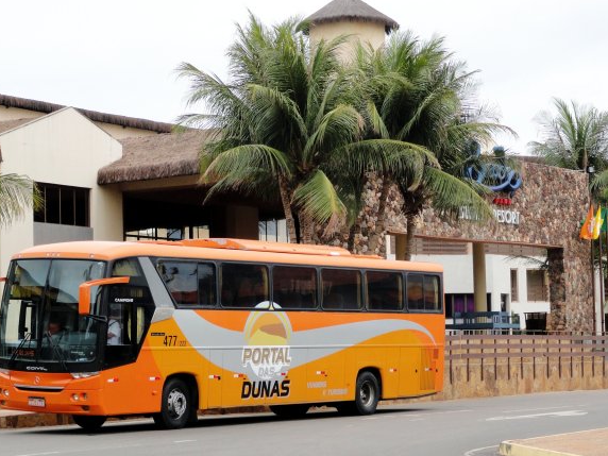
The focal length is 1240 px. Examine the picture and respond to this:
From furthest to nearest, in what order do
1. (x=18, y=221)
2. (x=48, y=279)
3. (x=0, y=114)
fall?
(x=0, y=114), (x=18, y=221), (x=48, y=279)

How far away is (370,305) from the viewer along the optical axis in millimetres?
24645

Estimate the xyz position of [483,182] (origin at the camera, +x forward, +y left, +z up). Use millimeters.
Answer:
(38119, -5519, 1408)

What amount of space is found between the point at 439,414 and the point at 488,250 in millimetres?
36063

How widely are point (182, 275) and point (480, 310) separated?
27.1 meters

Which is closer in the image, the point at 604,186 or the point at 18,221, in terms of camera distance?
the point at 18,221

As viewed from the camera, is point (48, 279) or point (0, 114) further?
point (0, 114)

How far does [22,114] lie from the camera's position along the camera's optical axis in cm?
4336

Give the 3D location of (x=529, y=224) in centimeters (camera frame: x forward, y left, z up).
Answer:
(4186, -764, 11)

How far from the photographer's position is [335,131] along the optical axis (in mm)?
29433

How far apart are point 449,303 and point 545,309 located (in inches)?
353

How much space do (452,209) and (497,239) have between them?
6261mm

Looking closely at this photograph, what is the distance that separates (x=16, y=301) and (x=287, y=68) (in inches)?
457

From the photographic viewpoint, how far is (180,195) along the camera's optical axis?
43.2 metres

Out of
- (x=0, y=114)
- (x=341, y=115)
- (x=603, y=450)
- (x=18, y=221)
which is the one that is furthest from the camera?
(x=0, y=114)

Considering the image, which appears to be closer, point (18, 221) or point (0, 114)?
point (18, 221)

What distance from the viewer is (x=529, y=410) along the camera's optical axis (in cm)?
2508

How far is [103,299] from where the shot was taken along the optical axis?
1903 cm

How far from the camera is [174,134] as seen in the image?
3893cm

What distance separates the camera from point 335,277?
77.9 feet

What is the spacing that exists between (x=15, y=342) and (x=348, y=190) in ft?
45.5

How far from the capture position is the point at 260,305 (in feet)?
72.2

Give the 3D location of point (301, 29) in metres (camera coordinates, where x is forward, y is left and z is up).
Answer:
(30.18, 0.06, 4.84)
